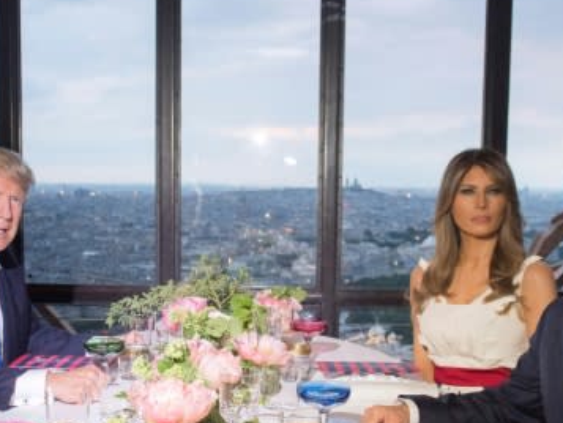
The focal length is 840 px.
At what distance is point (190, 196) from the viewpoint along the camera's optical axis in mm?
4848

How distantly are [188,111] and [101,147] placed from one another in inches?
21.2

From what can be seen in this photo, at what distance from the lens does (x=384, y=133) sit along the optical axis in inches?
192

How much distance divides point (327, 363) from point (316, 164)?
2.04 meters

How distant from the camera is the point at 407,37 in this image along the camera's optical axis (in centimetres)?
489

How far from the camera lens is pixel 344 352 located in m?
3.36

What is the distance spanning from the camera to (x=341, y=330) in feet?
16.0

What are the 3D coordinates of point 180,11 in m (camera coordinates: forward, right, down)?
(4.76, -0.57, -1.11)

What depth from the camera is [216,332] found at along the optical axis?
2411mm

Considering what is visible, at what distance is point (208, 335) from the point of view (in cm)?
242

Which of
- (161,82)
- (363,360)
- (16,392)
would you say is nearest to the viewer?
(16,392)

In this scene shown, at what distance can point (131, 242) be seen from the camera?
4.85 metres

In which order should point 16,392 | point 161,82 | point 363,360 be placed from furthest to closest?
point 161,82 > point 363,360 > point 16,392

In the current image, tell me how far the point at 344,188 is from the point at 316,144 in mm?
299

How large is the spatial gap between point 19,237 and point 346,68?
2.11 meters

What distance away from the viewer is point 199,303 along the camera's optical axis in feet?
8.67

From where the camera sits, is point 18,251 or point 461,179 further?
point 18,251

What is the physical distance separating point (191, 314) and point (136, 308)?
1.81ft

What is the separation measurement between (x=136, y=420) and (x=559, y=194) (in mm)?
3728

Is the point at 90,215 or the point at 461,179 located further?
the point at 90,215

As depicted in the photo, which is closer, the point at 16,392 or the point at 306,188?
the point at 16,392

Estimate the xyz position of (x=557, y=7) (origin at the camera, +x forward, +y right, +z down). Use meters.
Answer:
(4.96, 1.51, -1.12)

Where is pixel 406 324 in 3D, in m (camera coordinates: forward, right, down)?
(4.94, 0.72, 0.66)
